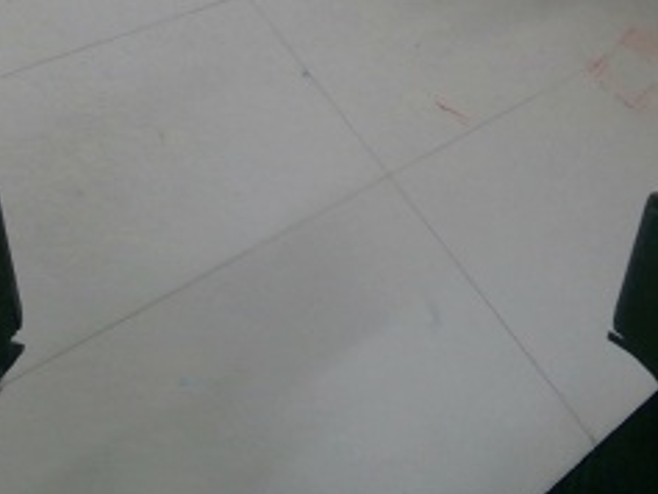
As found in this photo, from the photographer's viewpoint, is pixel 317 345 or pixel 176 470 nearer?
pixel 176 470

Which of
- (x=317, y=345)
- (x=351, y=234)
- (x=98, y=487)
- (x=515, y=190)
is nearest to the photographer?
(x=98, y=487)

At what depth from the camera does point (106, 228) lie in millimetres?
174

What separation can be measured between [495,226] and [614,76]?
10.4cm

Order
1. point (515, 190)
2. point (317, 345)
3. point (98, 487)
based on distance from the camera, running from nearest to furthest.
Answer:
1. point (98, 487)
2. point (317, 345)
3. point (515, 190)

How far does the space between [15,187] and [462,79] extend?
167 mm

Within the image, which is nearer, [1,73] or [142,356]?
[142,356]

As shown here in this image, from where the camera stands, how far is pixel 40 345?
15.4cm

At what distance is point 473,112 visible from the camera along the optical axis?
235mm

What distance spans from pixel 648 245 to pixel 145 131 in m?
0.15

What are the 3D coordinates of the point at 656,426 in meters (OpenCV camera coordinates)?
(0.103, 0.057, 0.197)

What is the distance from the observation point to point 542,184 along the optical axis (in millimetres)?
229

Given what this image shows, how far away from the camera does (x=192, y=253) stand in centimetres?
17.8

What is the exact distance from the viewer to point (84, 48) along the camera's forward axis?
0.656 ft

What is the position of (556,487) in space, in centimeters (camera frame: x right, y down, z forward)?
(6.6, 7.0, 17.8)

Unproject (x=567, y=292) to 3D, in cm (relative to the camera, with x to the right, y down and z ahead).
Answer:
(8.0, 1.6, 21.0)

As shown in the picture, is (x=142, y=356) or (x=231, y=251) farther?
(x=231, y=251)

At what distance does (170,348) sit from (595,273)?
5.81 inches

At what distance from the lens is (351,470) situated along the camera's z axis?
16.3 centimetres

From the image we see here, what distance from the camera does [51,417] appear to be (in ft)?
0.48

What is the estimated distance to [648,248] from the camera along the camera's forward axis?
86 millimetres

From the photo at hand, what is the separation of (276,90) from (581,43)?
0.14 m

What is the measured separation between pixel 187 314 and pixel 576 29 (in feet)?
0.70
